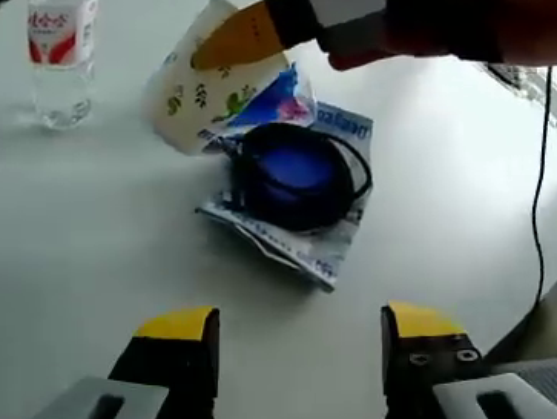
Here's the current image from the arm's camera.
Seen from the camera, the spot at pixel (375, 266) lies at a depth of 237 mm.
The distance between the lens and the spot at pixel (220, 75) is 154 mm.
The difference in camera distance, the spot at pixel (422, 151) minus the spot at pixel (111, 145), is 155 mm.
